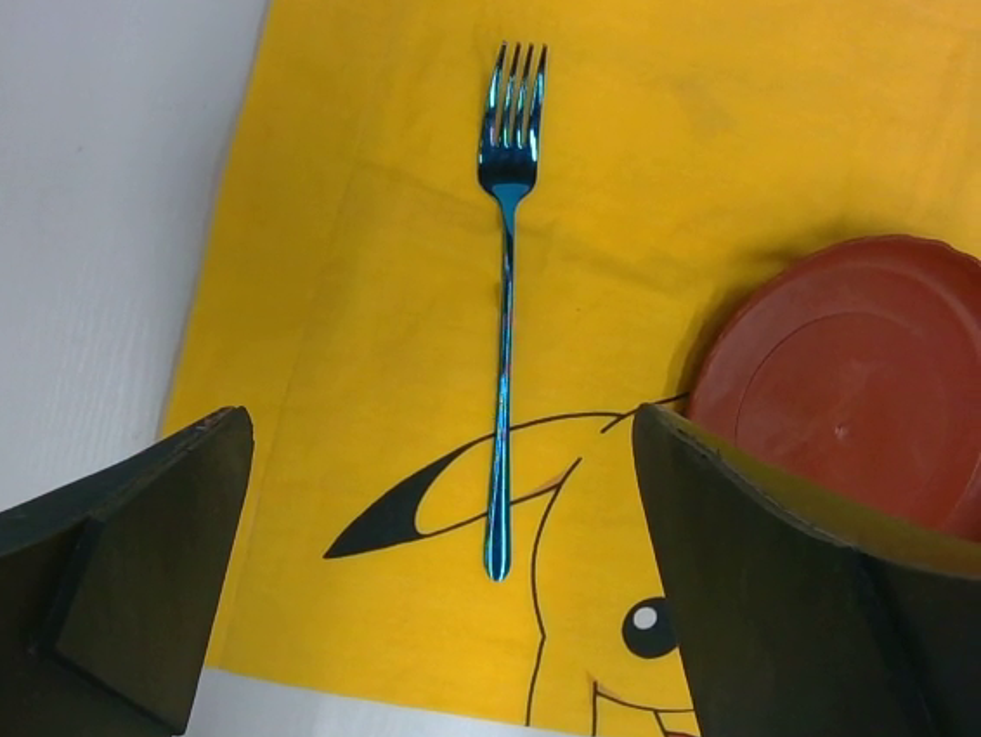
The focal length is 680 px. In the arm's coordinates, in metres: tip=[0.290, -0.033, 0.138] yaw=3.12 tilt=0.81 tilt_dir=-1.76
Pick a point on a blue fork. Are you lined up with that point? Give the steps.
Blue fork: pixel (505, 319)
Where the gripper would land if lowered straight down: (388, 361)
Gap right in the picture ≈ 0.047 m
Gap up in the picture ≈ 0.017 m
Picture right, in the arm's axes = (cos(yaw), sin(yaw)) = (cos(3.12), sin(3.12)) = (-1.000, 0.022)
Picture up, in the arm's axes = (-sin(yaw), cos(yaw)) = (-0.022, -1.000)
Move = gap right · picture right + gap up · picture up = 0.047 · (-1.000, 0.022) + 0.017 · (-0.022, -1.000) = (-0.047, -0.016) m
Goal = tip + move = (0.290, -0.033) + (-0.047, -0.016) = (0.243, -0.049) m
Length of the move = √((-0.047)² + (-0.016)²) = 0.050 m
Lined up (within 0.02 m)? 0.050 ≥ 0.02, so no
